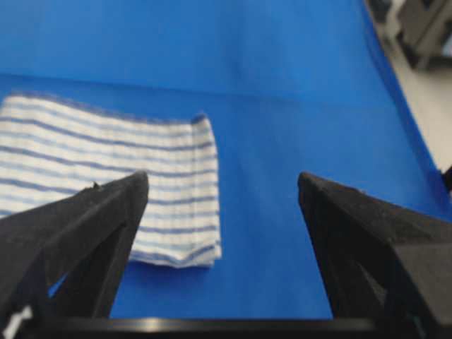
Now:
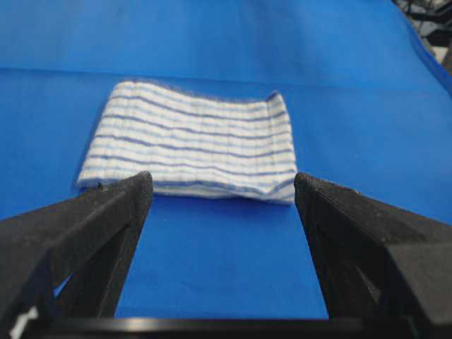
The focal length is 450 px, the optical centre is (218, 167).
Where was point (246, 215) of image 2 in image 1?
[155, 285]
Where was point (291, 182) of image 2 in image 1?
[210, 247]
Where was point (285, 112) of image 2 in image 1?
[212, 143]
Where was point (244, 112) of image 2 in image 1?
[165, 137]
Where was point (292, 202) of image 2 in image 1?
[210, 266]
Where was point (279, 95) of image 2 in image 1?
[206, 119]
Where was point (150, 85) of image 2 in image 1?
[48, 102]
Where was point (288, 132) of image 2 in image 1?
[213, 170]
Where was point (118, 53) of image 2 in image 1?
[16, 42]
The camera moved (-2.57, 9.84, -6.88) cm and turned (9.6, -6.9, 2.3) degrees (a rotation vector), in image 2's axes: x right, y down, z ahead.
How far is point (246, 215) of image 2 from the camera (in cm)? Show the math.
In image 1: (155, 285)
Lens distortion: small
With the camera's turn undone = (155, 285) rotated by (-9.6, 6.9, -2.3) degrees = (214, 370)
Parallax in y = 370 - 215 = 155 px
Pixels from centre = 370 - 167 = 203 px
Depth = (focal length · move down - pixels from centre · move ahead) / parallax = (450 · 9.84 - 203 · (-6.88)) / 155 = (4428 - (-1396.64)) / 155 = 5824.64 / 155 = 37.6 cm
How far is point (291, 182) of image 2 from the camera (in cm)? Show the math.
In image 1: (210, 247)
Lens distortion: small
With the camera's turn undone = (210, 247) rotated by (-9.6, 6.9, -2.3) degrees = (270, 328)
Parallax in y = 328 - 182 = 146 px
Pixels from centre = 328 - 167 = 161 px
Depth = (focal length · move down - pixels from centre · move ahead) / parallax = (450 · 9.84 - 161 · (-6.88)) / 146 = (4428 - (-1107.68)) / 146 = 5535.68 / 146 = 37.9 cm
